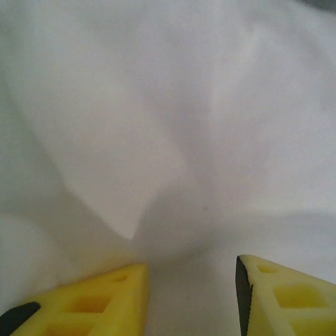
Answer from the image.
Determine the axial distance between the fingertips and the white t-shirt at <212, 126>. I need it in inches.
2
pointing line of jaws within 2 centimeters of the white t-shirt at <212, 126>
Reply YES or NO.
NO.
